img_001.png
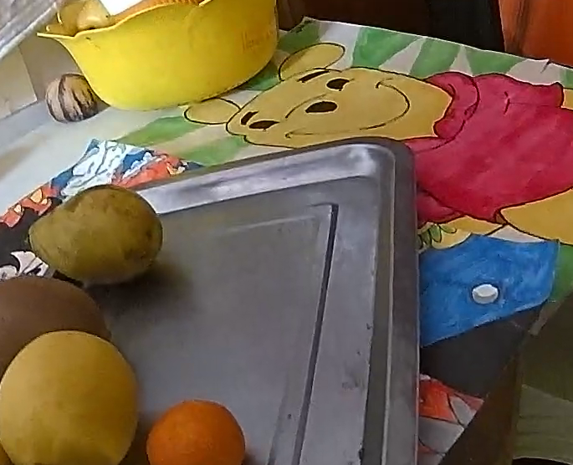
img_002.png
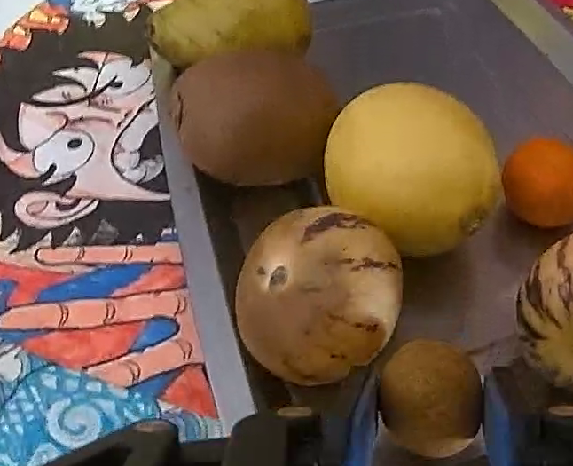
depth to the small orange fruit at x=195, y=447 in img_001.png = 193 mm.
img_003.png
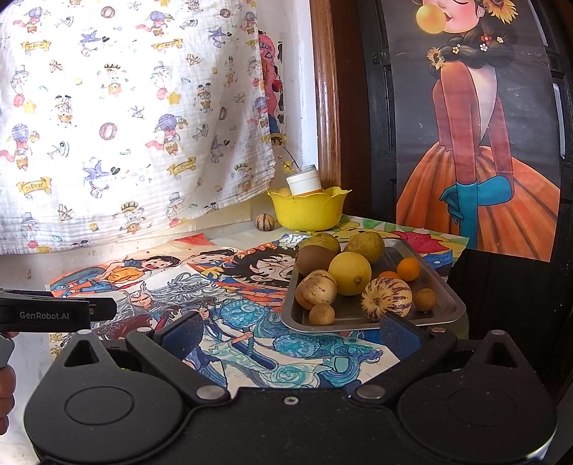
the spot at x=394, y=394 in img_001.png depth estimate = 200 mm.
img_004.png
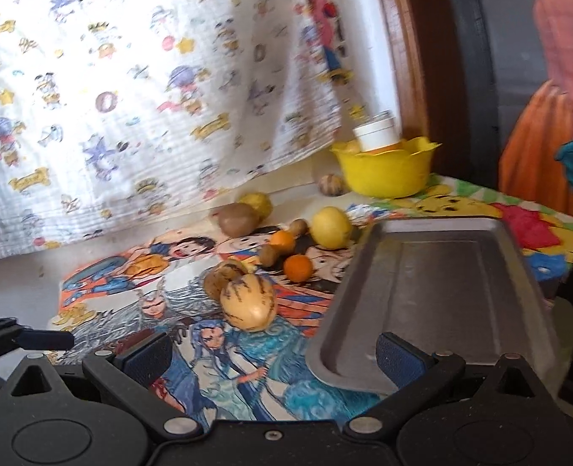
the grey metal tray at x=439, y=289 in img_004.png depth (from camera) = 293 mm.
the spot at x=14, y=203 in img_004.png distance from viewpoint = 357 mm.
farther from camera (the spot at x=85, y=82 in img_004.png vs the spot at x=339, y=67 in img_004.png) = The spot at x=339, y=67 in img_004.png.
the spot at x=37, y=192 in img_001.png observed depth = 453 mm.
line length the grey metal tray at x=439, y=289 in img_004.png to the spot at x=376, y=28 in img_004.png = 649 mm.
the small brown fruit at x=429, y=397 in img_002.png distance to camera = 139 mm.
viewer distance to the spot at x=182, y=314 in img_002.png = 216 mm.
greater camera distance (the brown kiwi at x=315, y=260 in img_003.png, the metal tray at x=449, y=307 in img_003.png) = The brown kiwi.
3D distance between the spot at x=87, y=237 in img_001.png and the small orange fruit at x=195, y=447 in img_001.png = 143 mm.
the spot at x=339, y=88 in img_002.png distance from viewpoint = 294 mm.
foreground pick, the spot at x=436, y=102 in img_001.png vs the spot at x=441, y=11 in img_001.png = The spot at x=436, y=102 in img_001.png.
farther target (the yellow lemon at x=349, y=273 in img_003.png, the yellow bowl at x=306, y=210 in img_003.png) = The yellow bowl.
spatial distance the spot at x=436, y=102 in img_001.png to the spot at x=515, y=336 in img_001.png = 253 mm.
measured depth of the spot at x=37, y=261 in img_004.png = 421 mm.
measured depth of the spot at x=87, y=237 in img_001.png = 299 mm.
